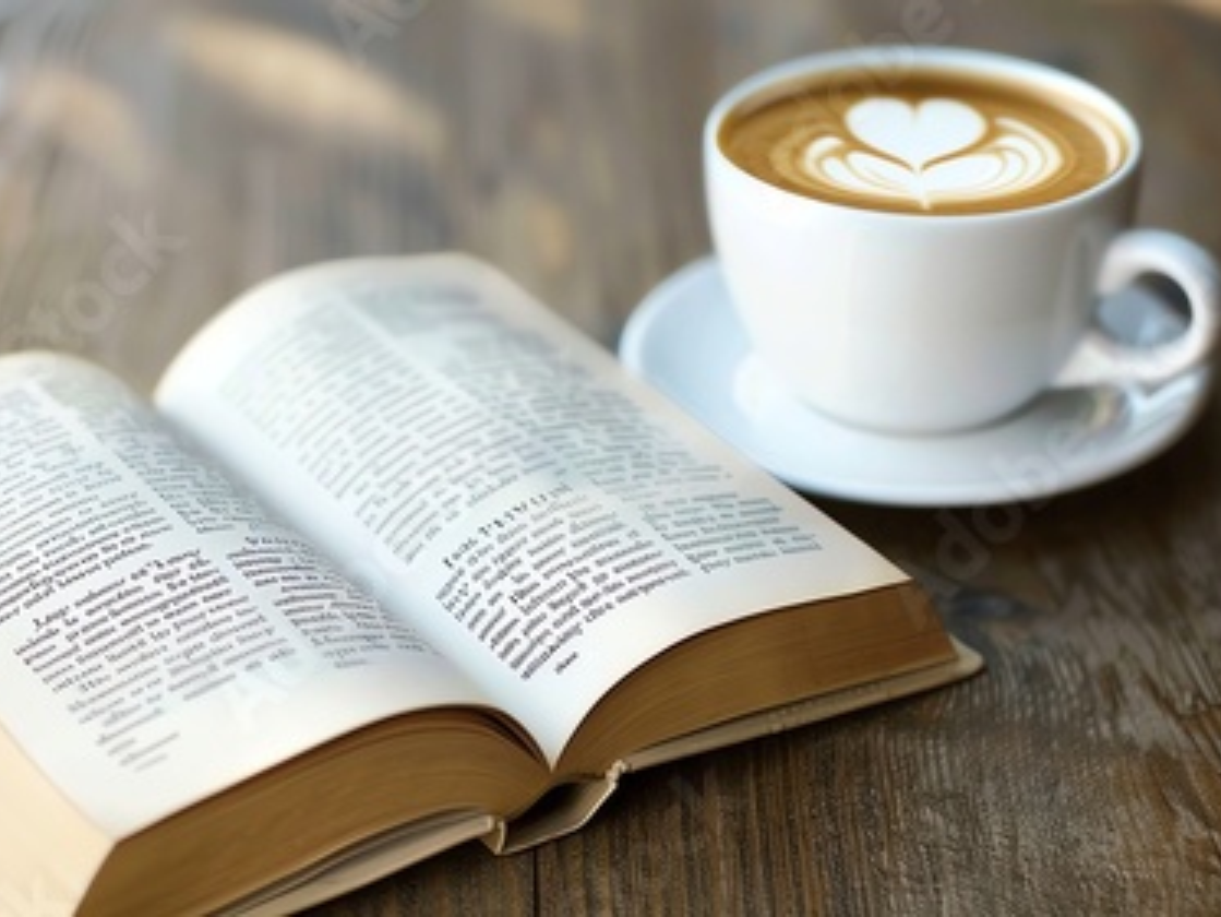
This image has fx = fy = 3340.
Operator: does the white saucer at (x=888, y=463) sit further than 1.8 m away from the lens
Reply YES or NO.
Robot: NO
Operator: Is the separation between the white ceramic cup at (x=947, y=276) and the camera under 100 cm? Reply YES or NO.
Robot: YES
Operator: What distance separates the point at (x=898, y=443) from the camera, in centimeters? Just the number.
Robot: 78.4
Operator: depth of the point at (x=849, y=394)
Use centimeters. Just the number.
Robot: 78.1
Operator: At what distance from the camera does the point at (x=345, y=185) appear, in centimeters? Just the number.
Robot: 92.0
